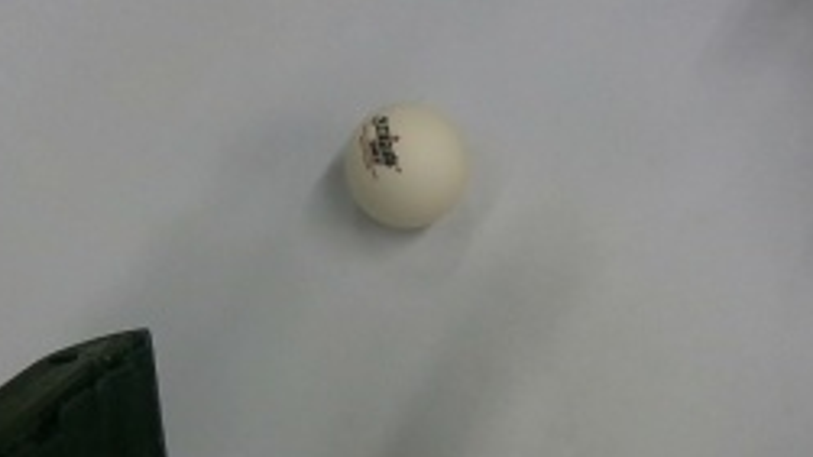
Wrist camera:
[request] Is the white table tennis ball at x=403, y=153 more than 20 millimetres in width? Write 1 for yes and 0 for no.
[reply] 1
